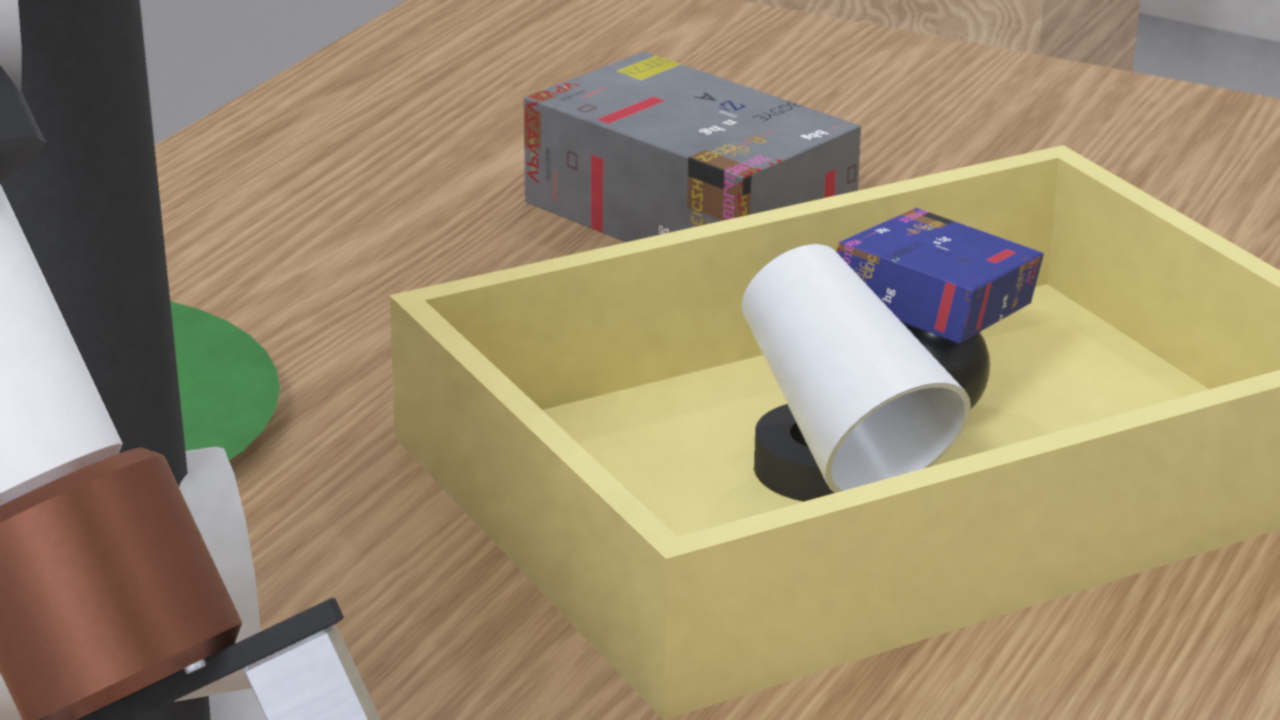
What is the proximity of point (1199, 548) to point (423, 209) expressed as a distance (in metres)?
0.513

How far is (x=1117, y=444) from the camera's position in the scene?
1155 mm

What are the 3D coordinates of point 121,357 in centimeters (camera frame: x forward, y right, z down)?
(93.9, -17.7, -0.1)

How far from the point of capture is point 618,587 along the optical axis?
1.104 metres

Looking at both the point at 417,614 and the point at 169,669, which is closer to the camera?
the point at 169,669

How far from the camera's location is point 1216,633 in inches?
45.38

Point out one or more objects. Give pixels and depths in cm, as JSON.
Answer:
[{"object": "cup", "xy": [851, 371], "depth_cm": 118.4}]

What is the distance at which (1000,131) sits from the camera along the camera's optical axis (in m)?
1.634

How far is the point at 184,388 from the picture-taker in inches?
52.15

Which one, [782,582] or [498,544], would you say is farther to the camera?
[498,544]

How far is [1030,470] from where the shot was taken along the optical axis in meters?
1.136

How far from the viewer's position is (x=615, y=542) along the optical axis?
1097mm

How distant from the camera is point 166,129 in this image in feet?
11.172

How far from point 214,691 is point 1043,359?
52.7 cm

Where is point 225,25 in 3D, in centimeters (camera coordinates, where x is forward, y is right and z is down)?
(372.9, -56.1, -45.3)

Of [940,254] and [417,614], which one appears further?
[940,254]

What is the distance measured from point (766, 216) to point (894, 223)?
2.71 inches

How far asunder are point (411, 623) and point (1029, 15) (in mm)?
1803
